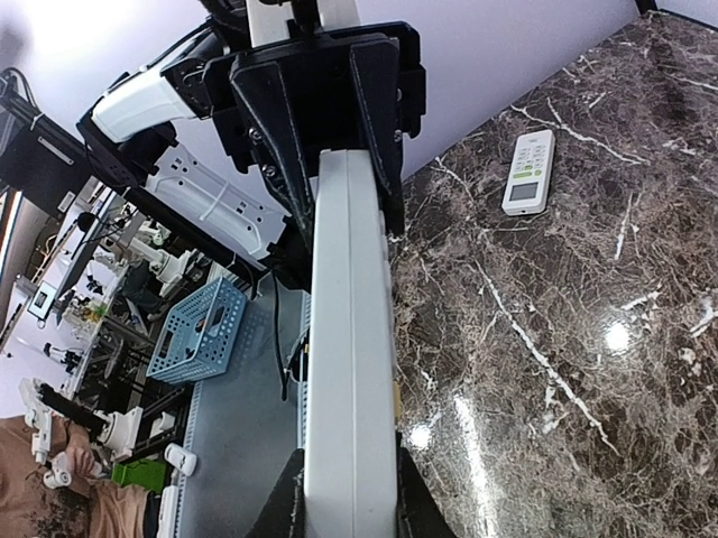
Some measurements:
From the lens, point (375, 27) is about 15.5 cm away.
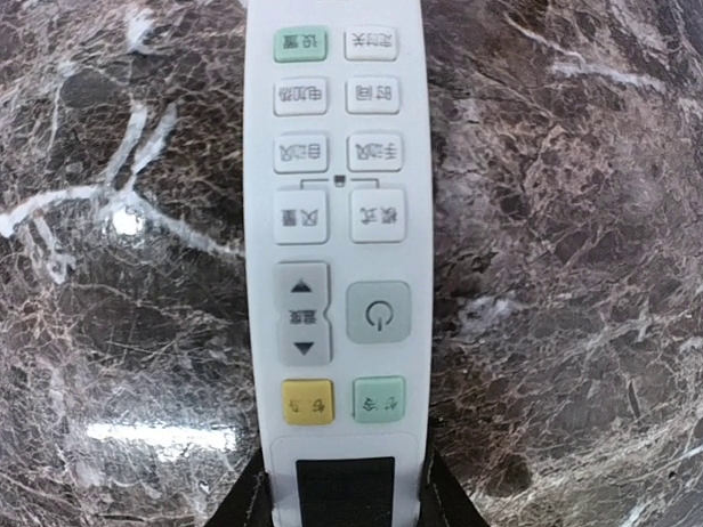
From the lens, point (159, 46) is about 8.3 cm away.
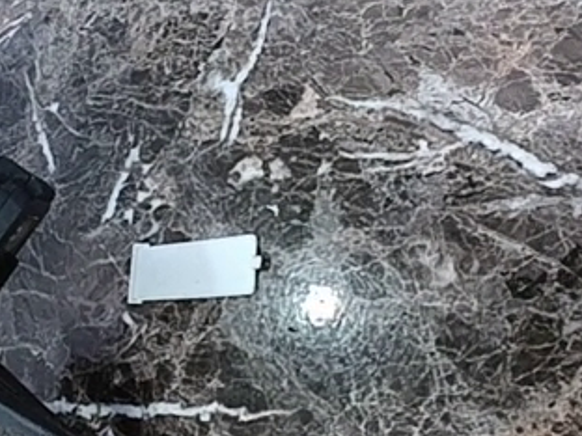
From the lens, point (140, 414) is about 25.1 cm away.
